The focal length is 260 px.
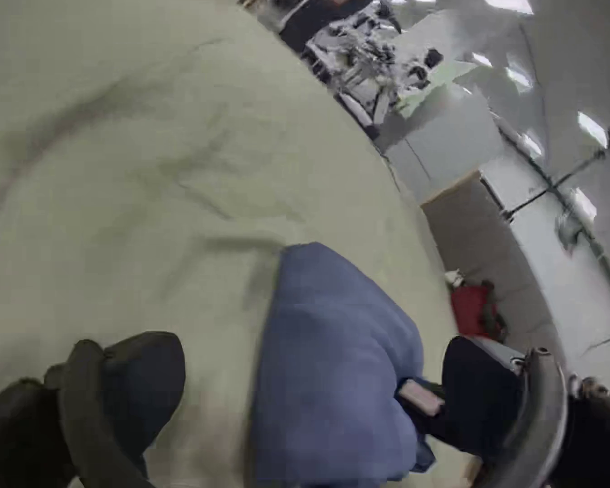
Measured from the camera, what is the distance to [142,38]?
166mm

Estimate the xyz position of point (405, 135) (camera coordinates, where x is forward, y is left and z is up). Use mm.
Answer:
(2954, -1300, 1383)

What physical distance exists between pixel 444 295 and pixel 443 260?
33.0 centimetres

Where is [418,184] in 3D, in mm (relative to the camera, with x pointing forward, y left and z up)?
(3296, -1581, 810)

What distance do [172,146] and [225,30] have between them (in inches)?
13.95

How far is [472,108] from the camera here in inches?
94.90

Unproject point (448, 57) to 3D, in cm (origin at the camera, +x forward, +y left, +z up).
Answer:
(404.1, -316.8, 403.8)

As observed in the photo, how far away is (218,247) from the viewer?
15.9 centimetres

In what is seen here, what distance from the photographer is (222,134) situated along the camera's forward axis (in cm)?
21.1

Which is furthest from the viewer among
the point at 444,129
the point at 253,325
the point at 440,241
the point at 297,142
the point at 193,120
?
the point at 444,129

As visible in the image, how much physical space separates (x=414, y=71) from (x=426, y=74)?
144 mm

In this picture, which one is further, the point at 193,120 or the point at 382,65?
the point at 382,65

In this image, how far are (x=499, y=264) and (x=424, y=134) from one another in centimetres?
253.1

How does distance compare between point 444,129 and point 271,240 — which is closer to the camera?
point 271,240

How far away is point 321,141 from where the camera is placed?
0.426 metres

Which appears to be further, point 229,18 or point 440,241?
point 440,241

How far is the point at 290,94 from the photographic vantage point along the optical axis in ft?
1.379

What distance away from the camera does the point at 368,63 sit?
115.52 inches

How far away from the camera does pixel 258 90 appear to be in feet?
1.043

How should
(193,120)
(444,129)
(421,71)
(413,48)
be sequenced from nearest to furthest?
(193,120), (421,71), (444,129), (413,48)

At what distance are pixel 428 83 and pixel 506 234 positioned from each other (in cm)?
231.5

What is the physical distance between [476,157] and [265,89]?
357.2 cm

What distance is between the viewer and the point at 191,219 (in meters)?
0.150
